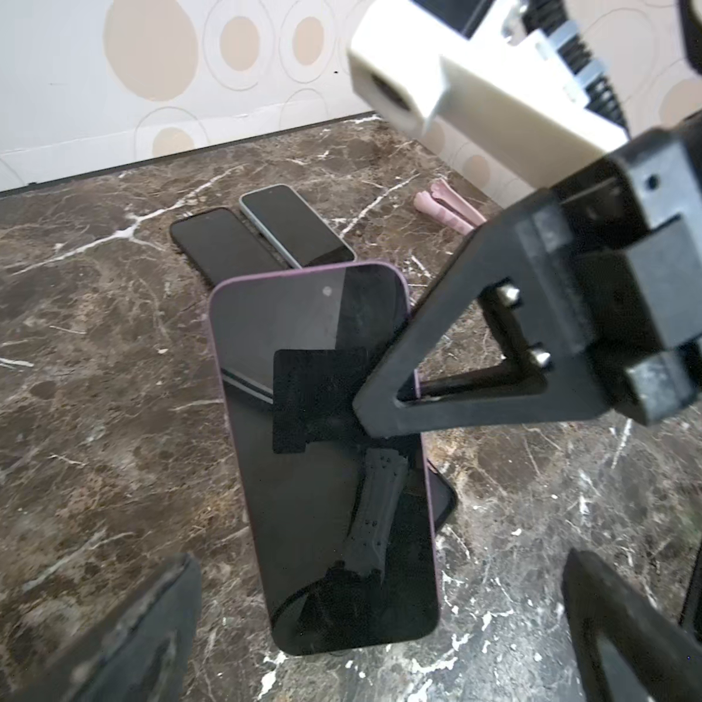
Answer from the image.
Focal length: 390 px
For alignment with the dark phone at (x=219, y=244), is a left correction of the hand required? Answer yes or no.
Yes.
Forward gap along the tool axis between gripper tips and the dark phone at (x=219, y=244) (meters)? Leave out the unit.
0.369
